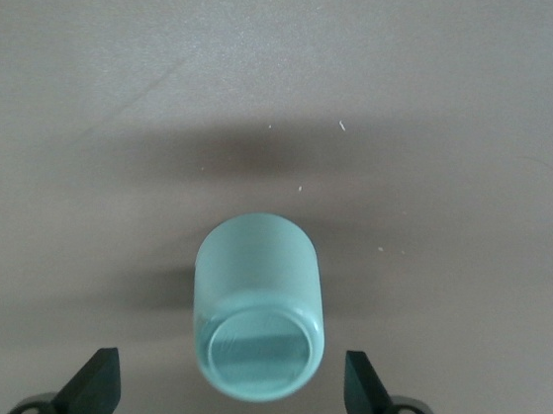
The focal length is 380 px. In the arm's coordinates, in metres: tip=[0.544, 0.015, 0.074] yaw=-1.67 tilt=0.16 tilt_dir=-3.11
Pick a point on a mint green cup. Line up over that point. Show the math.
Mint green cup: pixel (257, 310)
Going straight down, the gripper lands at: (236, 360)
Offset right in the image ~ 0.009 m
Offset up in the image ~ 0.028 m
Image right, in the arm's axes = (cos(yaw), sin(yaw)) = (cos(-1.67), sin(-1.67)) = (-0.099, -0.995)
Image up, in the arm's axes = (-sin(yaw), cos(yaw)) = (0.995, -0.099)
Move = offset right * image right + offset up * image up = 0.009 * (-0.099, -0.995) + 0.028 * (0.995, -0.099) = (0.027, -0.012) m
New position = tip + move = (0.544, 0.015) + (0.027, -0.012) = (0.571, 0.003) m
Distance to move = sqrt(0.027**2 + (-0.012)**2) = 0.030 m
Lined up already (within 0.02 m)? 0.030 >= 0.02, so no
